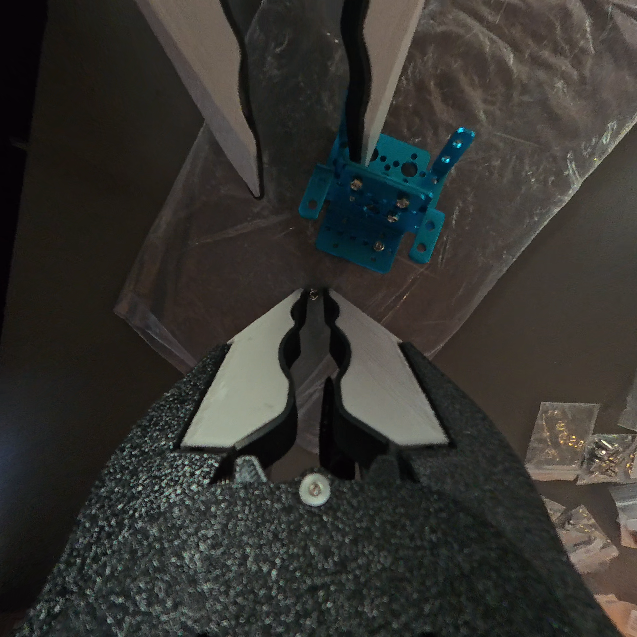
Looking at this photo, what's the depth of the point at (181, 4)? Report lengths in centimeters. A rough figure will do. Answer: 7 cm from the camera.
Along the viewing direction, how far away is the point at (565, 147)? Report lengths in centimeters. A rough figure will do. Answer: About 14 cm.
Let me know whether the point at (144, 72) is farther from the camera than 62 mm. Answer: yes
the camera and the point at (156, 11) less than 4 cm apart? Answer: no
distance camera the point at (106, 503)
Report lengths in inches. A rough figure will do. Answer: 2 in.
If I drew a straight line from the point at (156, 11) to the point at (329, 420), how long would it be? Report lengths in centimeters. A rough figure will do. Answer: Approximately 19 cm.
